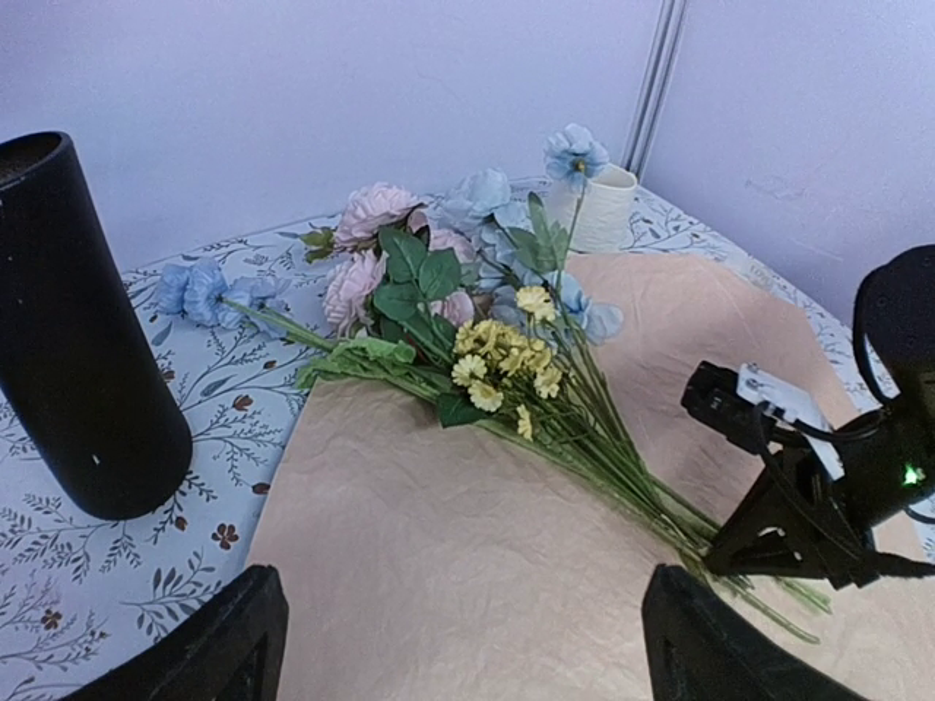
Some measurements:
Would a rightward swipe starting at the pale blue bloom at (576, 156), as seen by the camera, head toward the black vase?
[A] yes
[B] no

B

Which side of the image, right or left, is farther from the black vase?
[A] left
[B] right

B

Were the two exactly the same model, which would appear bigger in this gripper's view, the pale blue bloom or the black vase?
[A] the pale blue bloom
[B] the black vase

B

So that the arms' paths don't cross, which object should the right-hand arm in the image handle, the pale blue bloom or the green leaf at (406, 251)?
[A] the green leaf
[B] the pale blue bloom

B

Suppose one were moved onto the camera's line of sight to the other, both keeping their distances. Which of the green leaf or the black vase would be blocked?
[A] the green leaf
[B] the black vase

A

